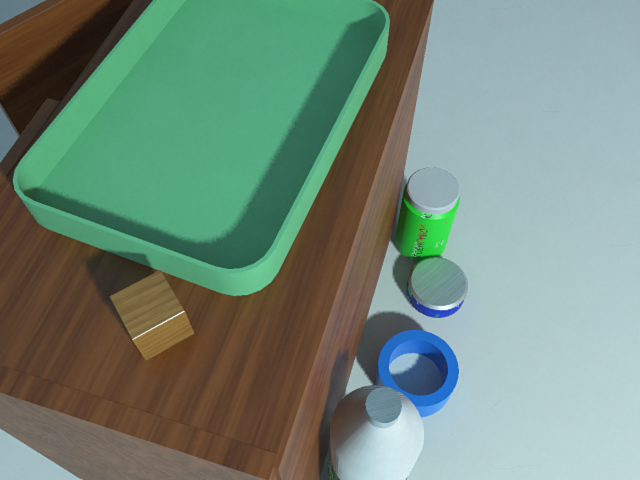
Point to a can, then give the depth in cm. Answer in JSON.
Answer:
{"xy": [436, 287], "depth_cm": 89.4}

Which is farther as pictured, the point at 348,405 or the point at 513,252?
the point at 513,252

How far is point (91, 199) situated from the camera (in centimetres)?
50.3

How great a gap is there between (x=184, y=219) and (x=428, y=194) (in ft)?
1.43

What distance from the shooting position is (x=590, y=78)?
1.16m

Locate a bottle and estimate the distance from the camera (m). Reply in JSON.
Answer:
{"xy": [374, 435], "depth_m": 0.543}

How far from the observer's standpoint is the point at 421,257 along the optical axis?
936mm

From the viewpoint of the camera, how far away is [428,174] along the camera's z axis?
2.837 feet

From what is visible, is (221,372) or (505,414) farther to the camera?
(505,414)

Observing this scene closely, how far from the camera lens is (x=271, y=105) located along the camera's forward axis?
0.56m

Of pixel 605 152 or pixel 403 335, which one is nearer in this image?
pixel 403 335

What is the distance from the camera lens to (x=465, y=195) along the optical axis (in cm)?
102.0

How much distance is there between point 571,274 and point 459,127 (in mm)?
319

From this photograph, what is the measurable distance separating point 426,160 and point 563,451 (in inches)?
19.37

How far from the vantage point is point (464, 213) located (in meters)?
1.00

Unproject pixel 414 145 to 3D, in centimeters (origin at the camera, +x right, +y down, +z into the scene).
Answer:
(16.0, -16.0, 107.6)

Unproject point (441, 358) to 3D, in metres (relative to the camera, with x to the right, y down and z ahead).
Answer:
(0.161, 0.157, 0.840)

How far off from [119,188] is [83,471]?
37.0 cm

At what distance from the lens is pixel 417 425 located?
1.906 ft
